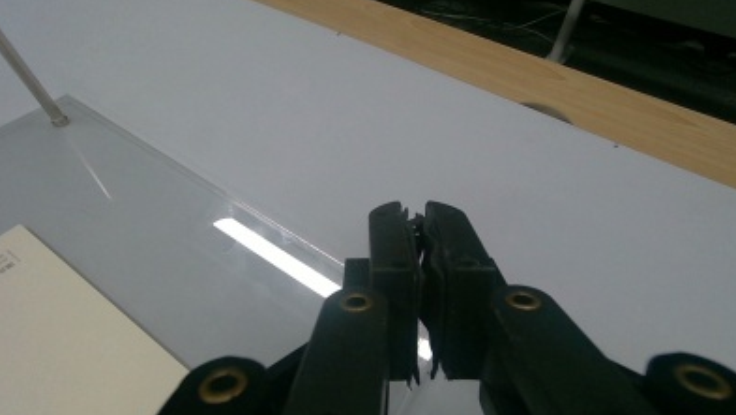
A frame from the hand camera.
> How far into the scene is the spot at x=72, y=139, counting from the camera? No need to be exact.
220 millimeters
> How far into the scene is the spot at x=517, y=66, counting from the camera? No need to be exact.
316 millimeters
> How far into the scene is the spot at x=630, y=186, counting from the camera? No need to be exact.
211 millimeters
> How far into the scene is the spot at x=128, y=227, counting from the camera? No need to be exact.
185 millimeters
